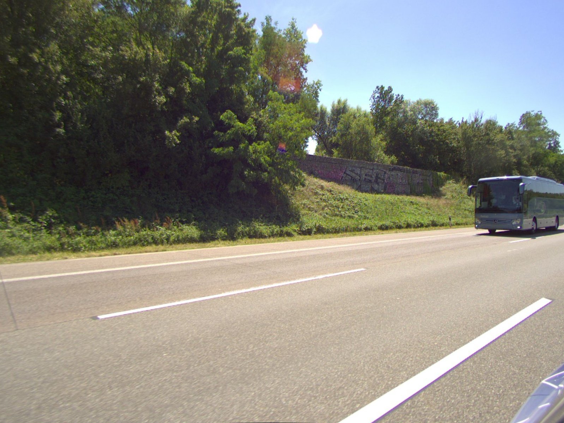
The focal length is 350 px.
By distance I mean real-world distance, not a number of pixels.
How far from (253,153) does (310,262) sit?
1108cm

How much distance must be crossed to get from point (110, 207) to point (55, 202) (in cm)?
214

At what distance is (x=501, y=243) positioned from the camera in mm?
14825

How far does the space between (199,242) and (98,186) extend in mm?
5730

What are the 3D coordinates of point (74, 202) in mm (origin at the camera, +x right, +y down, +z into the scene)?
(-8829, -349, 14645)

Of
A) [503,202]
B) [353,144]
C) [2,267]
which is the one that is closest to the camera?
[2,267]

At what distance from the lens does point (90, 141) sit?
1502 cm

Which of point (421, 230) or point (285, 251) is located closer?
point (285, 251)

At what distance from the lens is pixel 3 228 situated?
39.8 ft

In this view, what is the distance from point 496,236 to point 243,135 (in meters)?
14.4

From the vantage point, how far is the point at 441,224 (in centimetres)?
2903

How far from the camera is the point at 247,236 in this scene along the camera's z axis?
673 inches

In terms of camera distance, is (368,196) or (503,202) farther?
(368,196)

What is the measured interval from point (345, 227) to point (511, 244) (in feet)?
30.9

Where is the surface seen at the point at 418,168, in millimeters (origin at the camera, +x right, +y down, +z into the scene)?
(16298, -5008, 42407)

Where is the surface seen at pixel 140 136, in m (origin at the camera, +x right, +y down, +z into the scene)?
(-6.98, -3.55, 17.01)

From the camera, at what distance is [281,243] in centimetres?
1477

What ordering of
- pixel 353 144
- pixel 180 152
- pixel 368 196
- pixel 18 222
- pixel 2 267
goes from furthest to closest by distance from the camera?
pixel 353 144, pixel 368 196, pixel 180 152, pixel 18 222, pixel 2 267

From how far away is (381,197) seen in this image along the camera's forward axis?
3230cm

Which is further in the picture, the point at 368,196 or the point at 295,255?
the point at 368,196

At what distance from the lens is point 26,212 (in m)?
13.2

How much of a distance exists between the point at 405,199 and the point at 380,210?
803 centimetres

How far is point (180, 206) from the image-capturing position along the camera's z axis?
17.9m
